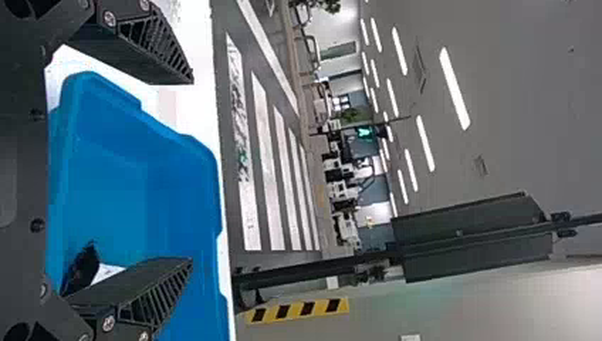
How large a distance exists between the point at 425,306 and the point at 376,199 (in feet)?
24.289

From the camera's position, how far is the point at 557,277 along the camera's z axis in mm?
1975

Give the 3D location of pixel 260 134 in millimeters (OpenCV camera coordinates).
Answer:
(-543, -417, 3700)

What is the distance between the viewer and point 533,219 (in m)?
1.488

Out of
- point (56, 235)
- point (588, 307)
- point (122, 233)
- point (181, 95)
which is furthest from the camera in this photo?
point (588, 307)

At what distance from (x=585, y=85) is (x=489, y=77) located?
1395 mm

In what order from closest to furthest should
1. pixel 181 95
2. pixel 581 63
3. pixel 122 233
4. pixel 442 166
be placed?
pixel 122 233 < pixel 181 95 < pixel 581 63 < pixel 442 166

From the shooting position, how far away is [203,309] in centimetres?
38.2

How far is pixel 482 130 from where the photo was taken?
393.0 centimetres

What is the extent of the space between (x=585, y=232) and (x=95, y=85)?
3.277 meters

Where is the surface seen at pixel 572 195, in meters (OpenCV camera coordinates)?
(2.189, 0.215, 2.505)

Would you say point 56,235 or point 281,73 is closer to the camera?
point 56,235

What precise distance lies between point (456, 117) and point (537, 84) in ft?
6.552

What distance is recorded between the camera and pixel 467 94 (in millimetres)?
4136

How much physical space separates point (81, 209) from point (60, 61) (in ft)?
0.509

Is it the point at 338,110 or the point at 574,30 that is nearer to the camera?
the point at 574,30

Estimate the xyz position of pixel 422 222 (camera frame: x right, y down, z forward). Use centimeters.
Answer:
(61.5, 28.1, 162.4)

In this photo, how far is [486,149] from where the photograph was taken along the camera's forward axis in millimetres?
3916

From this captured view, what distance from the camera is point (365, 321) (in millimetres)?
2150

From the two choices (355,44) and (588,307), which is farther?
(355,44)

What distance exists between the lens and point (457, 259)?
1.543 m

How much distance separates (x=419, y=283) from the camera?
224.3 cm

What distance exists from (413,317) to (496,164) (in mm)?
2515
